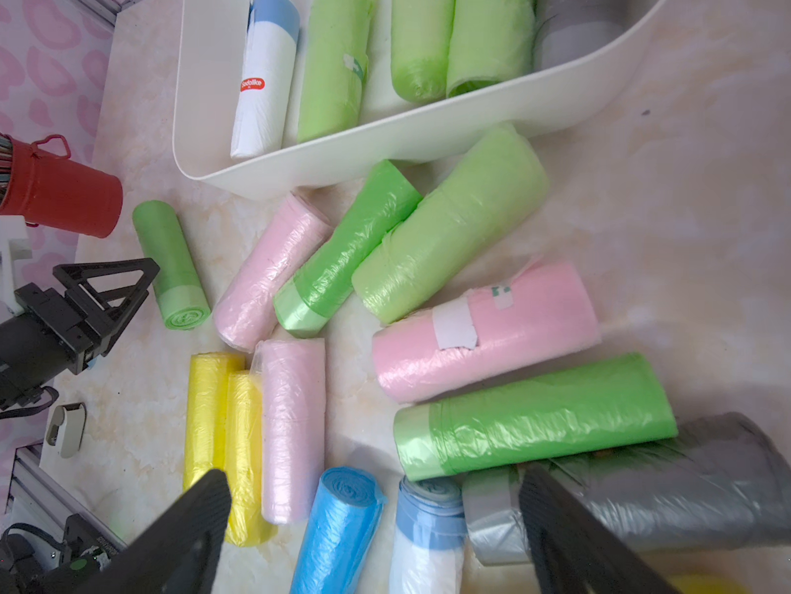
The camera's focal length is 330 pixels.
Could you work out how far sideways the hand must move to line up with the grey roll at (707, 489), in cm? 15.3 cm right
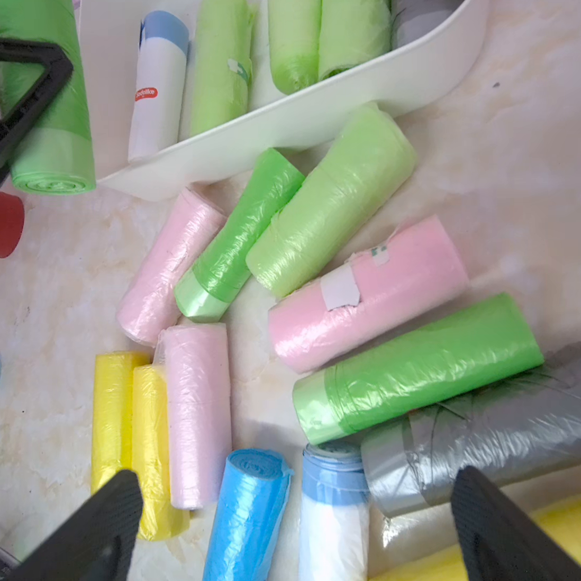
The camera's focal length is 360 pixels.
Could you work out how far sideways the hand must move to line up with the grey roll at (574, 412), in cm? 13.8 cm right
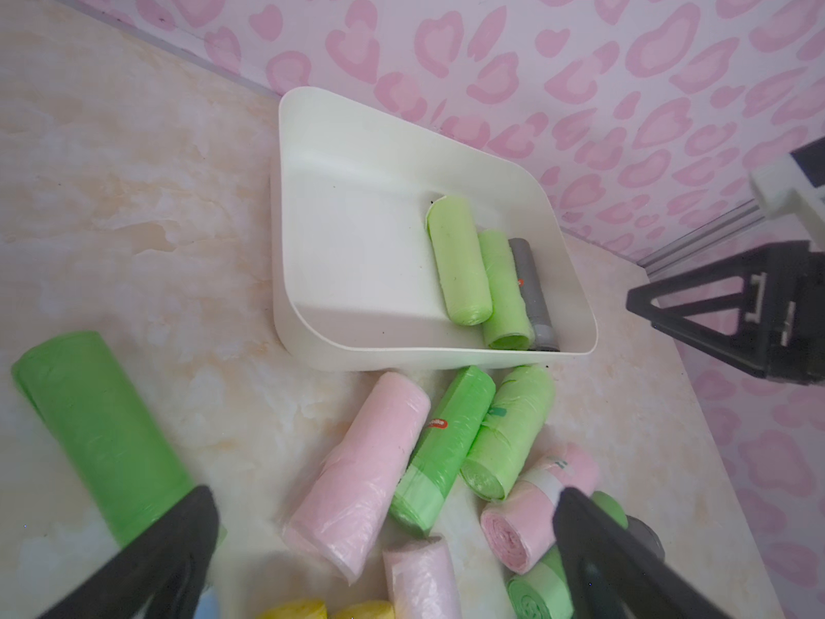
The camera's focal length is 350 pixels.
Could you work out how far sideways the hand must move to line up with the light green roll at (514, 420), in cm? 12.2 cm right
